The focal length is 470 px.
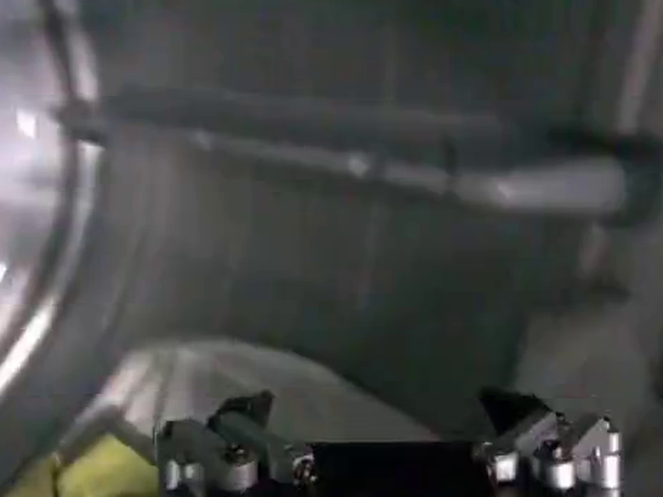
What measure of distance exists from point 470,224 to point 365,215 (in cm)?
6.5

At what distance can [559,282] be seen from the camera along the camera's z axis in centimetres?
25.9

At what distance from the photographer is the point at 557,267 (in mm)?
260

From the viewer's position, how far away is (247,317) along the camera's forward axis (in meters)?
0.32

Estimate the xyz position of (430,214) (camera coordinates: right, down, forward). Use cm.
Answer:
(6.0, -2.1, 28.5)

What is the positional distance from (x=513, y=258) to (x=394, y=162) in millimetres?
91

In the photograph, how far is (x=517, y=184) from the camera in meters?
0.27

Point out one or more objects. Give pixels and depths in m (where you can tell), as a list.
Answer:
- ribbed drum wall (364, 274): 0.301 m
- clothes (92, 480)

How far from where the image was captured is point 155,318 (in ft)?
1.09

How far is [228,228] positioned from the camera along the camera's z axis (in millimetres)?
329

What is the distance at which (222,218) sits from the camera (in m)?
0.33

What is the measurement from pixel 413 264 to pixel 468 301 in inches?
1.58

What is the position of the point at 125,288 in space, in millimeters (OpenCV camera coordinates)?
(-145, 28, 337)

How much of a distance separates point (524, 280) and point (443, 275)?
0.05 metres

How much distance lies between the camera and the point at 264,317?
31.8 centimetres
